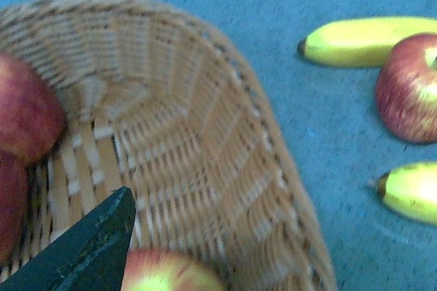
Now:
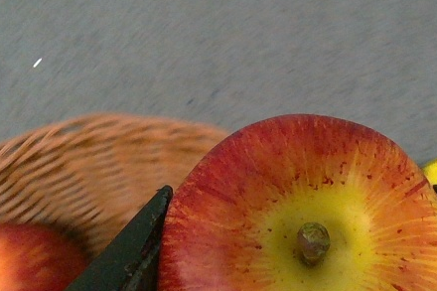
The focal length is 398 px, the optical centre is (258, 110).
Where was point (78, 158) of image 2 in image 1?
[49, 25]
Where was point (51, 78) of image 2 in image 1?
hidden
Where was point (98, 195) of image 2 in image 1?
[64, 59]
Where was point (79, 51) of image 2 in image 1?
out of view
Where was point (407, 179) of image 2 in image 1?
moved
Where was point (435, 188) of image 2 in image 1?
on the gripper
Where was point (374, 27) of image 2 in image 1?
out of view
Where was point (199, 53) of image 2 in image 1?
out of view
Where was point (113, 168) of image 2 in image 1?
[75, 35]
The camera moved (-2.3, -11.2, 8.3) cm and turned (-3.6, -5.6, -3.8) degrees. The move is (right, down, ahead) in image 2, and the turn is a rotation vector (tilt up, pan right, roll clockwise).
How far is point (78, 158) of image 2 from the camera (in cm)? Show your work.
Same point in image 1: (49, 25)
Lens distortion: small
Corrected for the turn = (49, 25) rotated by (3.6, 5.6, 3.8) degrees = (100, -9)
Parallax in y = -9 - 158 = -167 px
Pixels from centre = -9 - 110 = -119 px
Depth = (focal length * move down - pixels from centre * move ahead) / parallax = (398 * (-11.2) - (-119) * 8.3) / (-167) = (-4457.6 - (-987.7)) / (-167) = -3469.9 / (-167) = 20.8 cm
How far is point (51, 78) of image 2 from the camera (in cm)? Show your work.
Same point in image 1: hidden, so can't triangulate
Estimated depth ≈ 30.8 cm
